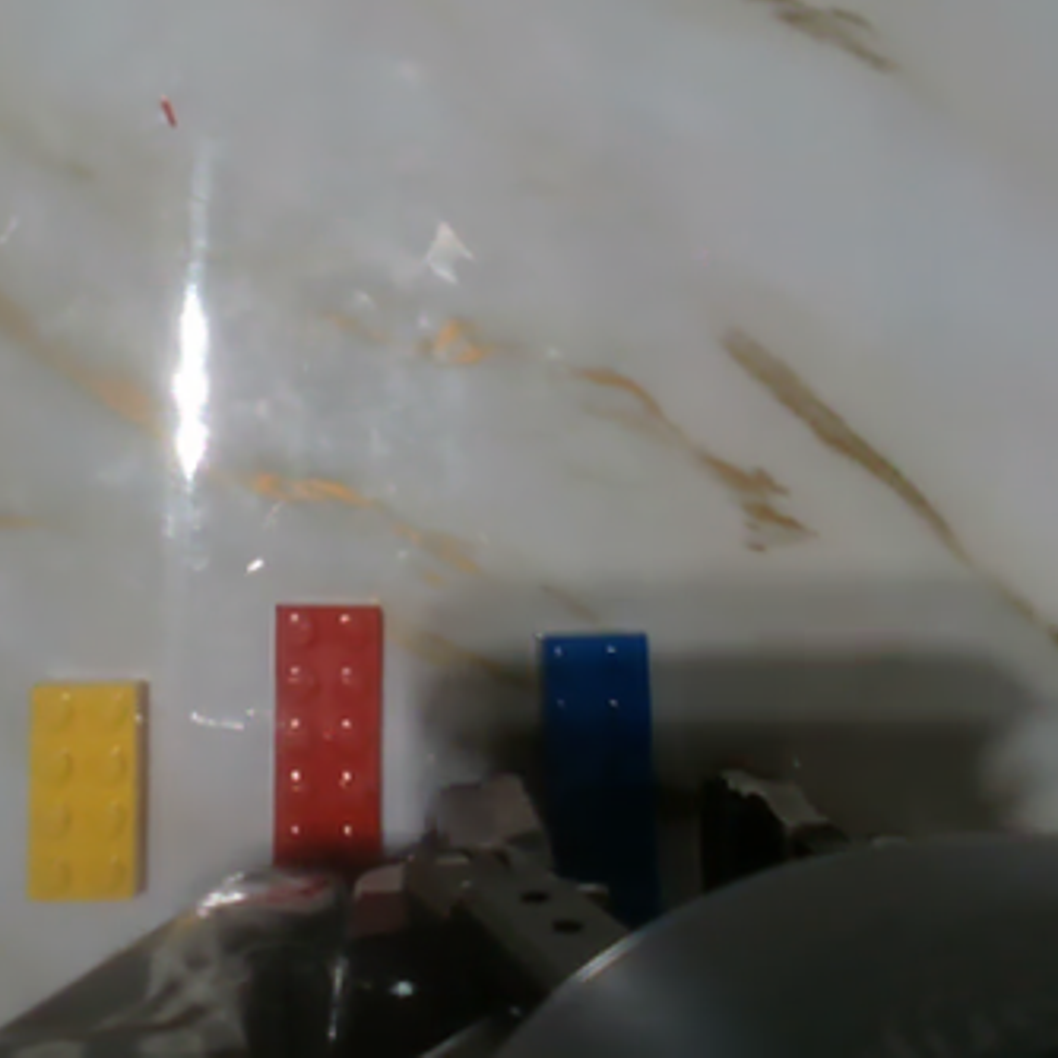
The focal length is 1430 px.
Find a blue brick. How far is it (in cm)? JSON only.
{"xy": [590, 663], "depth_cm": 21.9}
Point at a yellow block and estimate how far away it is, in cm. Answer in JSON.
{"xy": [83, 866], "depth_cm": 21.6}
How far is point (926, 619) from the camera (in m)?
0.225
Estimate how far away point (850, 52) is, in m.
0.228
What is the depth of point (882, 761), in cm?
22.4
